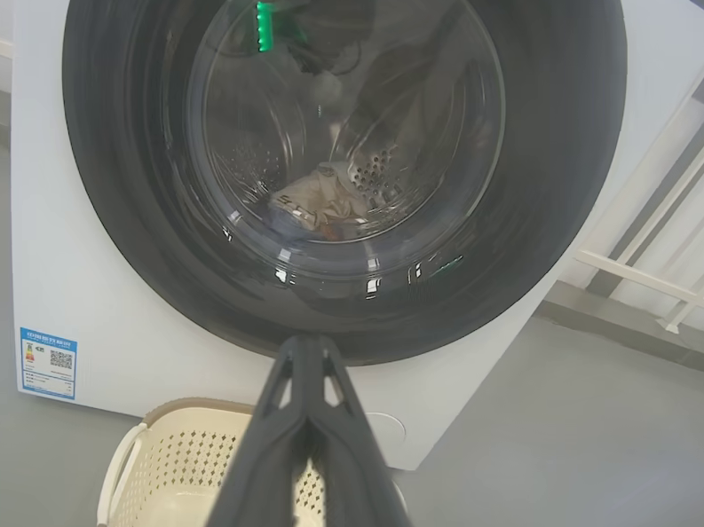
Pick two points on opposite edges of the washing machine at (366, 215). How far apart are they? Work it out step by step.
Real size ≈ 58.1 cm
Opposite edges: (11, 215), (593, 215)
Size in pixels = 593 - 11 = 582 px
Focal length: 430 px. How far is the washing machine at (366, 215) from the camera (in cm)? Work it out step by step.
Distance from the camera = focal length · real size / size in pixels = 430 · 58.1 / 582 = 42.9 cm
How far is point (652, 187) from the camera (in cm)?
151.6
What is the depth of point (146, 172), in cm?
39.9
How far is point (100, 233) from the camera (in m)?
0.45
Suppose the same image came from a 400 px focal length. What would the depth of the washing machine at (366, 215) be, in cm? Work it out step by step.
Distance from the camera = focal length · real size / size in pixels = 400 · 58.1 / 582 = 39.9 cm
